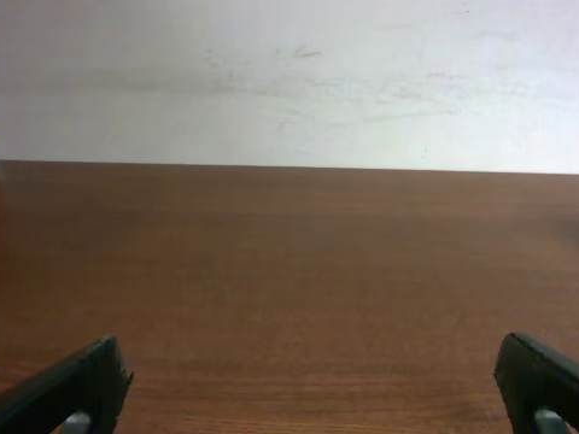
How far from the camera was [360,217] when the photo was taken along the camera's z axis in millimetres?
490

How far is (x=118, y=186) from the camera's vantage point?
582 millimetres

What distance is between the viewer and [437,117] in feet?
1.86

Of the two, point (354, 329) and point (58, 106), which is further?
point (58, 106)

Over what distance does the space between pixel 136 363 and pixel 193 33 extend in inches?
17.16

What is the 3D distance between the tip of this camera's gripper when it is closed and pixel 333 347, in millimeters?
232

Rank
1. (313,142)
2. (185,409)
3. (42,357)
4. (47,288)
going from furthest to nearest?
(313,142) > (47,288) > (42,357) > (185,409)

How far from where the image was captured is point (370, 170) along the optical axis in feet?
2.01

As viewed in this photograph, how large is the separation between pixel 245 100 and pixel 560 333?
484mm

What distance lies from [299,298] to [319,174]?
0.28 m

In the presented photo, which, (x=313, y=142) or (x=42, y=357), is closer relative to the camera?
(x=42, y=357)

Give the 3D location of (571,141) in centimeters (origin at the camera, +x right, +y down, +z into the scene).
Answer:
(42.9, -11.5, 56.3)

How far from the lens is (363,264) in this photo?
40.5 centimetres

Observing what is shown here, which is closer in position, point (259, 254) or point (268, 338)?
point (268, 338)

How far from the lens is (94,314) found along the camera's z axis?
356mm

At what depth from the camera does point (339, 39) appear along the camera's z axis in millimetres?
529

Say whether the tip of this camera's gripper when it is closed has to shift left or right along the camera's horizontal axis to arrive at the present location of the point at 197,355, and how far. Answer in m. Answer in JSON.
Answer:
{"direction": "left", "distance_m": 0.078}

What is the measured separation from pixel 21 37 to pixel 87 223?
0.30 m

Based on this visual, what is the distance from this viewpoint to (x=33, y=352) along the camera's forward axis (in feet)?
1.05

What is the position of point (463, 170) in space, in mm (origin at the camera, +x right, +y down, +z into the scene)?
(278, -74, 606)

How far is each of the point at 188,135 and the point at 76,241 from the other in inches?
9.53

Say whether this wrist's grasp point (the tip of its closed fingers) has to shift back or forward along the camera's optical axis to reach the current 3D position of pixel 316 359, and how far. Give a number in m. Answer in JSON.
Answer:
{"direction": "forward", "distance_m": 0.208}

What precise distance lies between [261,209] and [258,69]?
20.6 cm

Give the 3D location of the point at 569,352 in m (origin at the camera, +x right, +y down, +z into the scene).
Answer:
(0.225, 0.109, 0.296)

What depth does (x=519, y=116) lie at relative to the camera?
554 mm

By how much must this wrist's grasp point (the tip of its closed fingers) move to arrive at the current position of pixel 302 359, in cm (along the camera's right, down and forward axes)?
(0.5, 7.7, 20.9)

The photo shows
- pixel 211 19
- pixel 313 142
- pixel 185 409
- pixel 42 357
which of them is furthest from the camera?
pixel 313 142
